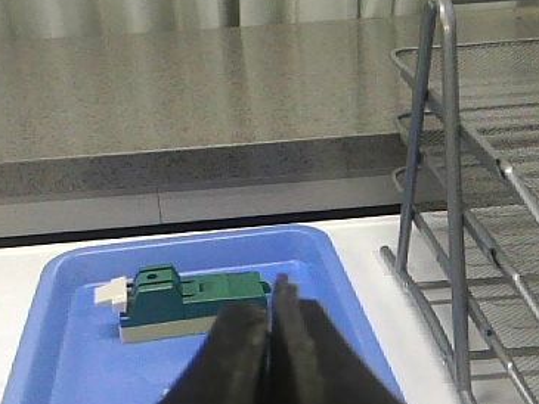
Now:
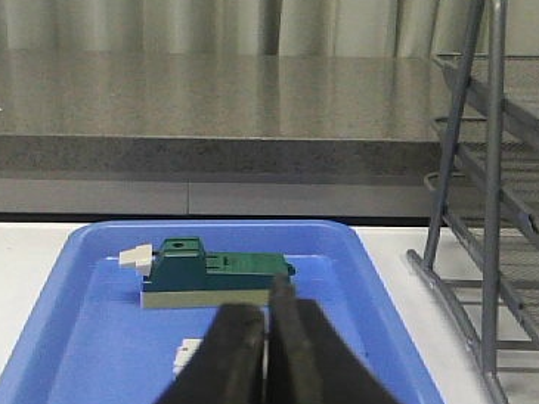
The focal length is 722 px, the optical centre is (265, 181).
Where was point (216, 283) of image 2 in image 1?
[193, 312]
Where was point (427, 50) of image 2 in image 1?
[390, 7]
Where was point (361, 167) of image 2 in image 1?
[329, 163]
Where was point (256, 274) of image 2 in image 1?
[231, 299]
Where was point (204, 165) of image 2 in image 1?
[172, 176]
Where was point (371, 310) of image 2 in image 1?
[347, 328]
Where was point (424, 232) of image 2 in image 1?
[396, 223]
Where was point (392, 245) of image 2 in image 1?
[365, 241]
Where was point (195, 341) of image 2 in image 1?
hidden
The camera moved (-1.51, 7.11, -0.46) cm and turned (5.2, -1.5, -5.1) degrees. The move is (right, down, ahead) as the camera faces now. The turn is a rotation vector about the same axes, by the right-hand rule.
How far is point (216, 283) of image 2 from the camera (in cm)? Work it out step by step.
In image 1: (193, 312)
Lens distortion: small
Without the rotation = (193, 312) rotated by (-5.2, 1.5, 5.1) degrees = (196, 374)
Disparity in y = 374 - 283 = 91 px
Pixels from centre = 374 - 181 = 193 px
Depth = (focal length * move down - pixels from centre * move ahead) / disparity = (722 * 7.11 - 193 * (-0.46)) / 91 = (5133.42 - (-88.78)) / 91 = 5222.2 / 91 = 57.4 cm
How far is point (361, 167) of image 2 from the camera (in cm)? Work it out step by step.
In image 1: (329, 163)
Lens distortion: small
Without the rotation = (329, 163) rotated by (-5.2, 1.5, 5.1) degrees = (347, 235)
Disparity in y = 235 - 167 = 68 px
Pixels from centre = 235 - 181 = 54 px
Depth = (focal length * move down - pixels from centre * move ahead) / disparity = (722 * 7.11 - 54 * (-0.46)) / 68 = (5133.42 - (-24.84)) / 68 = 5158.26 / 68 = 75.9 cm
